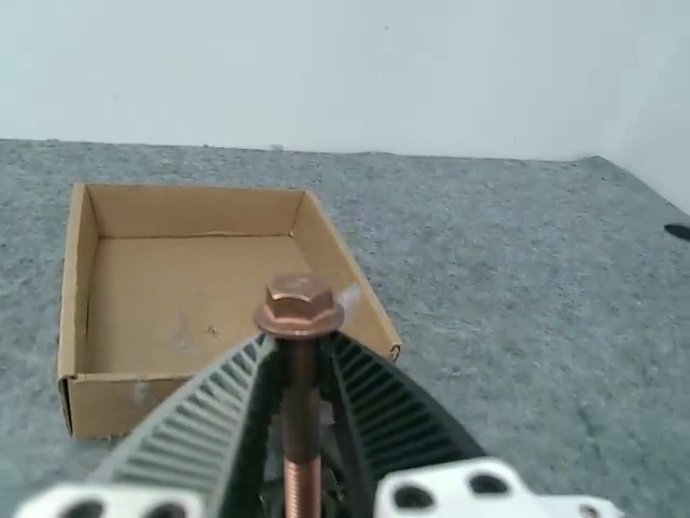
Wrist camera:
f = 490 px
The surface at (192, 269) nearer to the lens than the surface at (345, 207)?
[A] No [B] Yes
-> B
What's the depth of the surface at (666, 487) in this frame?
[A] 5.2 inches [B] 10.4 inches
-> B
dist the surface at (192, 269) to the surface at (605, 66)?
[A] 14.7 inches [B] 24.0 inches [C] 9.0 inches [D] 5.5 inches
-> B
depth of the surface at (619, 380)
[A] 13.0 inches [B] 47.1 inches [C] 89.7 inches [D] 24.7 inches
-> A
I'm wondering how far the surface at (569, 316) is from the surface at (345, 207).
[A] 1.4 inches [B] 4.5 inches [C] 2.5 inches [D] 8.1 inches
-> D
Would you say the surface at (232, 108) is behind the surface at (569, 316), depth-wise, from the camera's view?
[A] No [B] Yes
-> B
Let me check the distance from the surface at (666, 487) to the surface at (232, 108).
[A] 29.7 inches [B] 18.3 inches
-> B
